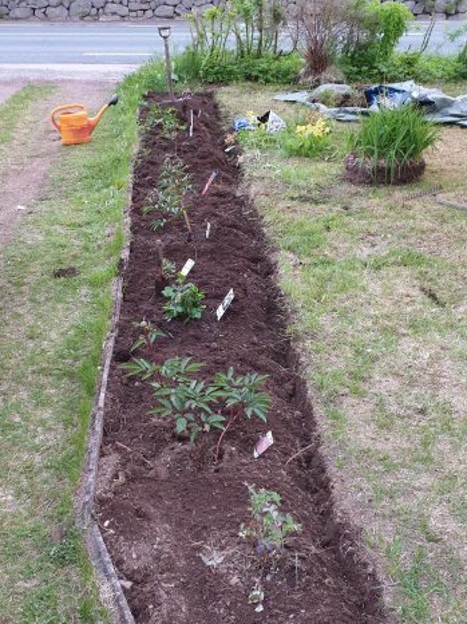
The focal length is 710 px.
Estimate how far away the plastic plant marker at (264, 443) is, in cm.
287.5
